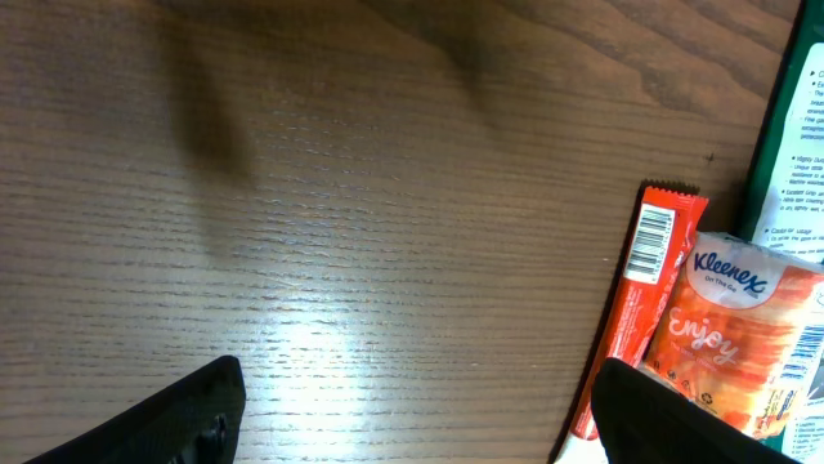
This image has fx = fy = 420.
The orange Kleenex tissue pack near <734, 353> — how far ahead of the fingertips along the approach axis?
0.059 m forward.
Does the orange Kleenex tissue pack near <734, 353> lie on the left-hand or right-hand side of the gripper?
right
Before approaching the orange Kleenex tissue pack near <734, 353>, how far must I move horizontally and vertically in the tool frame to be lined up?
0.130 m right, 0.046 m down.
